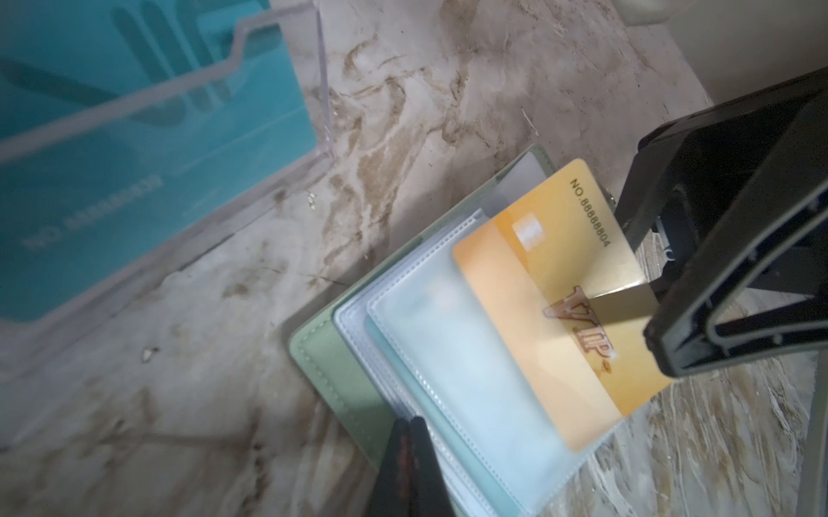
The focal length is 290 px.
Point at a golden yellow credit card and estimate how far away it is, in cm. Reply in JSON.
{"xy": [547, 263], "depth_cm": 10.0}
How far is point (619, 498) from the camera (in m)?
0.137
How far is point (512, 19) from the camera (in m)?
0.198
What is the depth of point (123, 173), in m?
0.067
